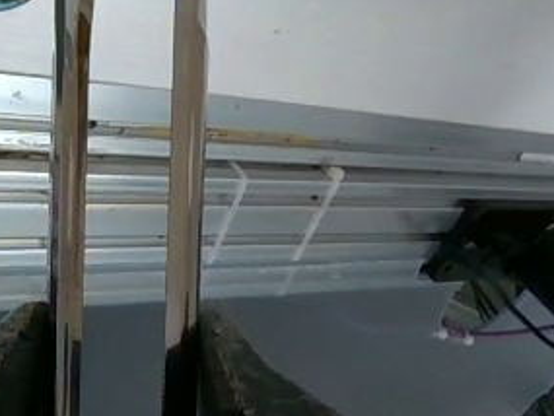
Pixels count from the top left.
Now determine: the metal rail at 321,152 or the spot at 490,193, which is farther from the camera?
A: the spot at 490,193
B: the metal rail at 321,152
A
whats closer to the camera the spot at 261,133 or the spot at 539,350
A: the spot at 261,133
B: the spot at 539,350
A
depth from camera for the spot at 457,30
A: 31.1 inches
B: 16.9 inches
B
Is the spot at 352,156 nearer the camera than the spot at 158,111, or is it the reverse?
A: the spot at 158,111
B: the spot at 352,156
A
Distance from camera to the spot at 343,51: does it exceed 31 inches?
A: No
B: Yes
A
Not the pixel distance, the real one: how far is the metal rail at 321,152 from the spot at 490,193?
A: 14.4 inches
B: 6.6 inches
B
